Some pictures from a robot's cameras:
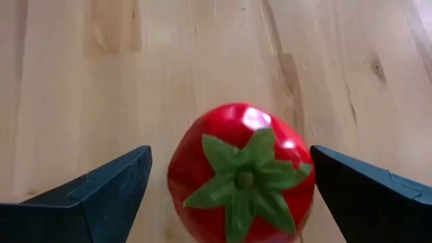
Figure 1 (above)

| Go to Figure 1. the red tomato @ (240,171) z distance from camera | 8.1 cm. |
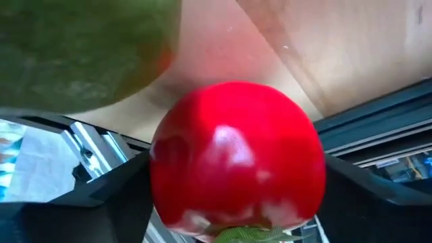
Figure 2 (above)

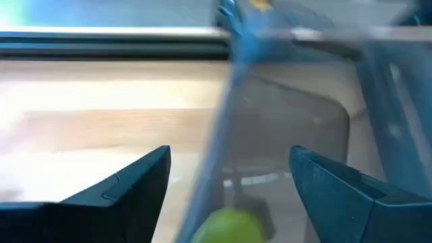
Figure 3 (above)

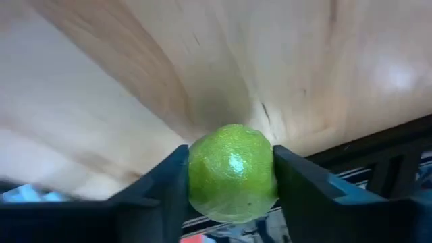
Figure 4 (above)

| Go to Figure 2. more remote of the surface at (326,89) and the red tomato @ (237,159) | The surface at (326,89). |
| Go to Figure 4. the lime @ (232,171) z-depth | 8.9 cm. |
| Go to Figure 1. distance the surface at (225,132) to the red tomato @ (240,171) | 1.5 cm. |
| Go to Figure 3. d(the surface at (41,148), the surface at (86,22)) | 13.9 cm. |
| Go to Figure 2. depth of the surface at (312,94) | 12.1 cm. |
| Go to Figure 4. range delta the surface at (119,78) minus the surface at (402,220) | 4.4 cm. |
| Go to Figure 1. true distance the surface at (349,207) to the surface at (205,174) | 5.6 cm. |
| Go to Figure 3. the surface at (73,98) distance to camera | 21.7 cm. |
